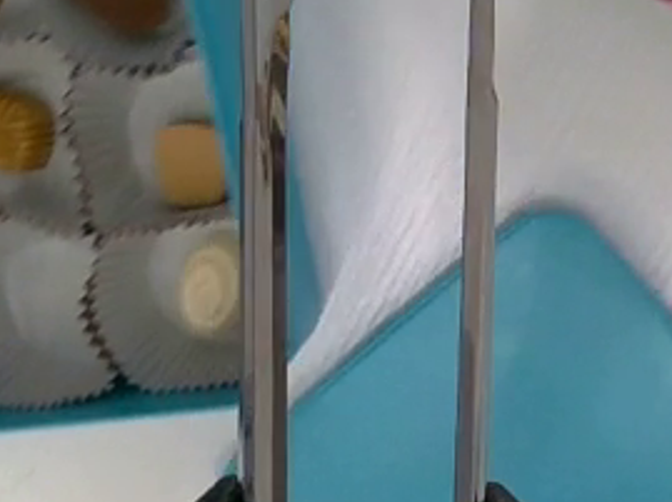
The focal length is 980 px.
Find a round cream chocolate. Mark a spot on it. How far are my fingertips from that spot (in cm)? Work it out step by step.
Where the fingertips would meet: at (360, 497), depth ≈ 14.9 cm
Round cream chocolate: at (211, 278), depth ≈ 34.5 cm
Ahead = object depth − fingertip depth = 34.5 − 14.9 = 19.6 cm
Right of the fingertips ≈ -5.6 cm
Down from the fingertips ≈ -5.3 cm
Distance = √(ahead² + right² + down²) = √(19.6² + (-5.6)² + (-5.3)²) = 21.1 cm
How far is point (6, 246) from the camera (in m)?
0.353
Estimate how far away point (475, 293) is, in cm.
33.7
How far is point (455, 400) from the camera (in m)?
0.361
